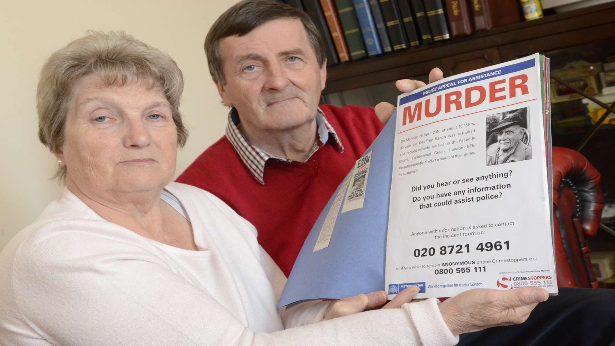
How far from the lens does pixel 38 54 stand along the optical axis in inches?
63.2

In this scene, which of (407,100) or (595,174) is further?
(595,174)

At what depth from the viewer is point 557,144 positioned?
188 centimetres

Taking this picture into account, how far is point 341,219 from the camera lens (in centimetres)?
102

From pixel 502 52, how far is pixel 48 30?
1367 mm

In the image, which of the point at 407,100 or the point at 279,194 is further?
the point at 279,194

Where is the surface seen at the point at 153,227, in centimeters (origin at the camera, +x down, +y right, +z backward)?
(11, -30, -111)

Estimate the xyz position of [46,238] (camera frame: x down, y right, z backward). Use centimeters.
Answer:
(10, -40, -87)

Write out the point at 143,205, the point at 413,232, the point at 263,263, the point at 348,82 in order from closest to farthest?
the point at 413,232 → the point at 143,205 → the point at 263,263 → the point at 348,82

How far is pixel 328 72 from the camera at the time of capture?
205cm

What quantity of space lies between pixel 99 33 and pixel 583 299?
3.44 feet

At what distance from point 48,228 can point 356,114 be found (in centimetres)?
105

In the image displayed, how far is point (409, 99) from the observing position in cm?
103

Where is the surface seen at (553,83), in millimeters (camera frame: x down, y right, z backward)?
(-288, 799, -1836)

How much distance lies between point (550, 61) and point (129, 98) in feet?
4.40

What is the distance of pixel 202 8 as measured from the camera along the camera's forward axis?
84.7 inches

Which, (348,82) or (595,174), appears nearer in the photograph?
(595,174)

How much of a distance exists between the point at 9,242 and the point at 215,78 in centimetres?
79

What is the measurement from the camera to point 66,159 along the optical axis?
1063mm

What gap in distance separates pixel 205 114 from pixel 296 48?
2.41ft

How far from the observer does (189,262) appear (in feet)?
3.55

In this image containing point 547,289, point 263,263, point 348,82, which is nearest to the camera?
point 547,289

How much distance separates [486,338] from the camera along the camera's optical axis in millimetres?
1078
